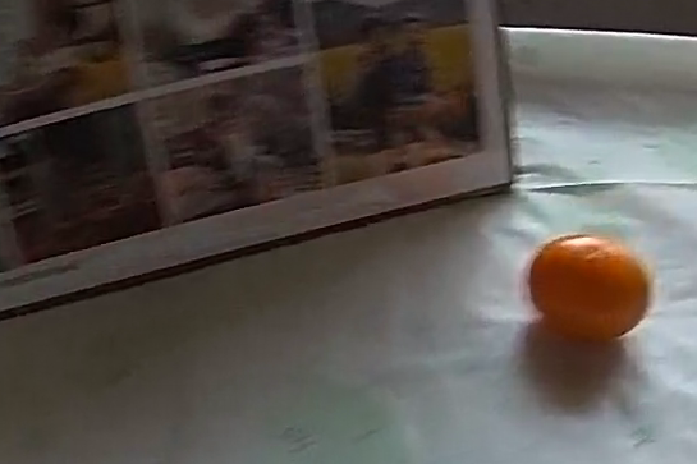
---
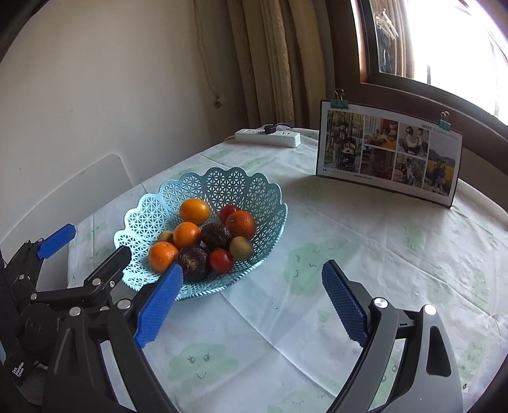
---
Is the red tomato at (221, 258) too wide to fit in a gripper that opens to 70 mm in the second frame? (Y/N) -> N
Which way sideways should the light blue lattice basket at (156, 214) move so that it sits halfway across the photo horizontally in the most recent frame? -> right
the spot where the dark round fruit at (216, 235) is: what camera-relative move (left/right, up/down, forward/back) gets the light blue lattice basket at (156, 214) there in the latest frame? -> right by 106 mm; down by 22 mm; back by 60 mm
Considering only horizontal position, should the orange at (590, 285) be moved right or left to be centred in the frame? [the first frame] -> left
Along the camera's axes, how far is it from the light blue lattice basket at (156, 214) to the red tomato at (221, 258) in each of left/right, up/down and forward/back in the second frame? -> right by 114 mm; down by 45 mm; back by 71 mm
